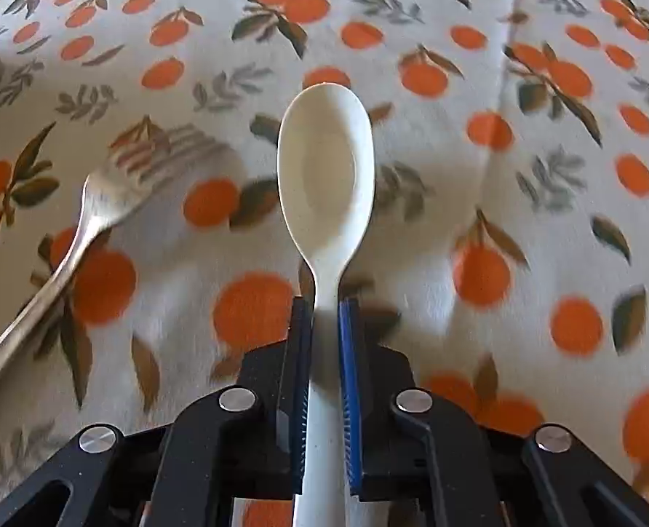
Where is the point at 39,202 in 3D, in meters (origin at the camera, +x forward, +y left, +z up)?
(0.155, 0.116, 0.021)

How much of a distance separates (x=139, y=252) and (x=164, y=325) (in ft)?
0.095

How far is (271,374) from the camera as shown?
0.095m

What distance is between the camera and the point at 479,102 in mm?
172

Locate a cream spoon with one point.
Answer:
(325, 163)

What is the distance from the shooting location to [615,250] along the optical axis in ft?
0.463

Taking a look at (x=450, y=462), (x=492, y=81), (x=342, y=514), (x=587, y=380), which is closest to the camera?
(x=450, y=462)

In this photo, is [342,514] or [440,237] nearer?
[342,514]

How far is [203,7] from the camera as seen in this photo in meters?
0.205

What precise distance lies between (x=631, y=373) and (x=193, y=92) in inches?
7.99

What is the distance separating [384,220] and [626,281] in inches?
3.66

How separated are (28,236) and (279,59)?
0.433ft

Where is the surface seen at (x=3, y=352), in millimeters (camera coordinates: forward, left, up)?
(128, 113, -36)

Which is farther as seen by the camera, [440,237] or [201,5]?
[201,5]

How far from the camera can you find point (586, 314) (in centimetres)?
13.2

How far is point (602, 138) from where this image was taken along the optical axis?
16.3 centimetres

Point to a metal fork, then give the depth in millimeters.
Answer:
(65, 266), 137 millimeters

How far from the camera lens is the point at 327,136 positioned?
145mm

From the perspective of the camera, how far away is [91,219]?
0.136m
